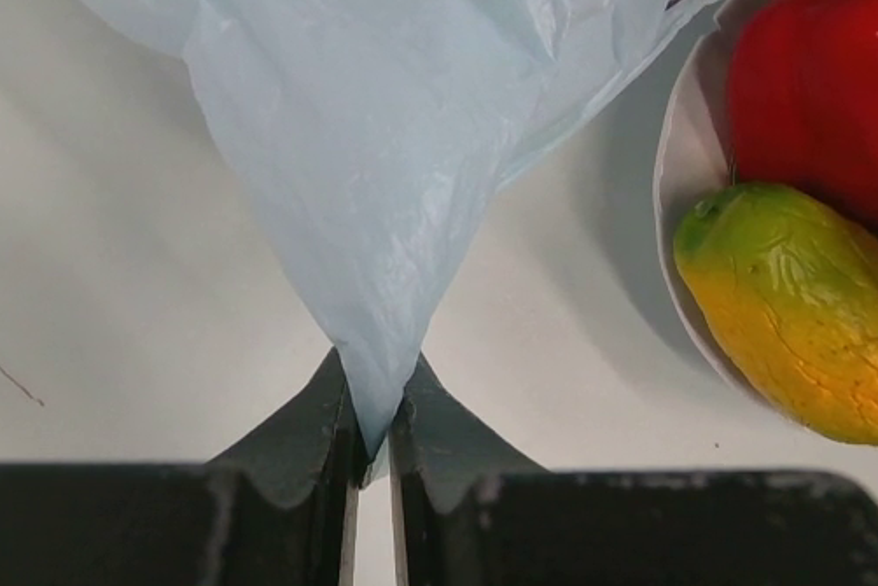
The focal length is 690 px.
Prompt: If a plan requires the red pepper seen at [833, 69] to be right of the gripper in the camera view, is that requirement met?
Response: yes

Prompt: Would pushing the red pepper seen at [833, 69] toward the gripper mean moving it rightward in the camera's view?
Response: no

